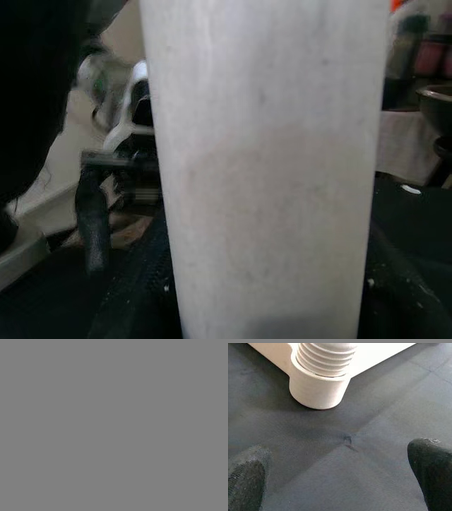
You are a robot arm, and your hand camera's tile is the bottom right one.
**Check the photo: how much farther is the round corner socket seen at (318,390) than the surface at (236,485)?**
12.8 cm

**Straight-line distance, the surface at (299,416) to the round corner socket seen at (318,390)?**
3.3 cm

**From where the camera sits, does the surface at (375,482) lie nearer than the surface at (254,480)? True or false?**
false

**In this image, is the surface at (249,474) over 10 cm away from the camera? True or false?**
false

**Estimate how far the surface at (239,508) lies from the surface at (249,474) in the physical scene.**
1.3 cm

